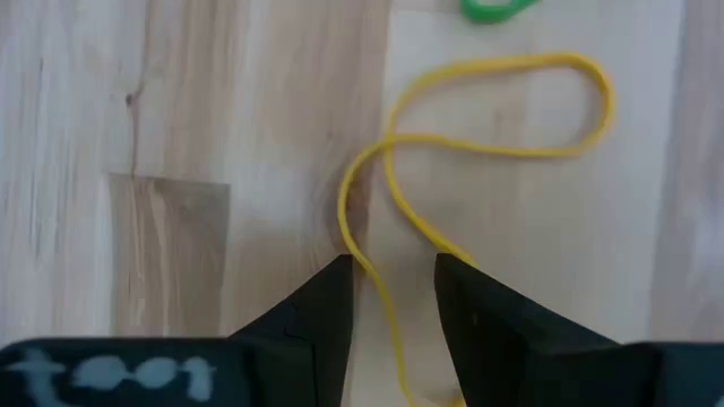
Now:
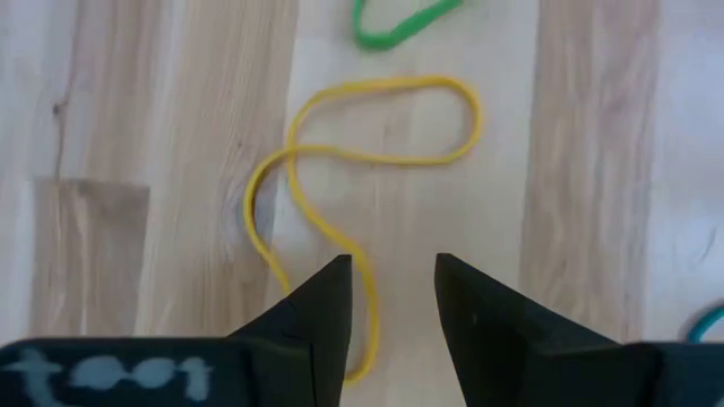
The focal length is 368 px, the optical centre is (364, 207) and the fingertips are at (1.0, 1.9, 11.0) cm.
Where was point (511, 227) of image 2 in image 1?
[643, 231]
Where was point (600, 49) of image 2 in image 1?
out of view
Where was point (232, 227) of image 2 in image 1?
[322, 227]
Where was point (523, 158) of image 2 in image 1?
[660, 152]
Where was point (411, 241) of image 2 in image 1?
[521, 242]
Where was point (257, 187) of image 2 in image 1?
[351, 183]
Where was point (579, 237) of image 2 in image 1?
out of view
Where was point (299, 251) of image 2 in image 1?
[397, 253]
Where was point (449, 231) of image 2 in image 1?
[569, 233]
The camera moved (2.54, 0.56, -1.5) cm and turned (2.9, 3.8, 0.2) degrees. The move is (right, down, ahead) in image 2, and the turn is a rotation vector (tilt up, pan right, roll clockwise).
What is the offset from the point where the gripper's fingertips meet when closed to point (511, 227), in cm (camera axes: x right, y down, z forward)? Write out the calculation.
Match in image 1: (643, 231)
Lens distortion: small
Corrected for the turn = (643, 231) rotated by (-2.9, -3.8, -0.2) degrees = (608, 247)
Disparity in x = 608 - 511 = 97 px
Pixels from centre = 608 - 364 = 244 px
Depth = (focal length * move right - pixels from centre * move ahead) / disparity = (368 * 2.54 - 244 * (-1.5)) / 97 = (934.72 - (-366)) / 97 = 1300.72 / 97 = 13.4 cm
Right of the camera = (x - centre x) * depth / focal length = (511 - 364) * 13.4 / 368 = 5.4 cm
Down from the camera = (y - centre y) * depth / focal length = (227 - 207) * 13.4 / 368 = 0.7 cm
Offset = (right, down, depth) - fingertips = (5.4, 0.7, 13.4) - (1.0, 1.9, 11.0) = (4.4, -1.2, 2.4) cm
If I closed now, would that point be between the fingertips? no
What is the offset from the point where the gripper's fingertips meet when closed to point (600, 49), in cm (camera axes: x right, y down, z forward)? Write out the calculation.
Match in image 1: out of view, so can't triangulate
Estimated depth: about 13.4 cm
Right of the camera = (x - centre x) * depth / focal length = (600 - 364) * 13.4 / 368 = 8.6 cm
Down from the camera = (y - centre y) * depth / focal length = (49 - 207) * 13.4 / 368 = -5.8 cm
Offset = (right, down, depth) - fingertips = (8.6, -5.8, 13.4) - (1.0, 1.9, 11.0) = (7.6, -7.7, 2.4) cm
If I closed now, would that point be between the fingertips? no
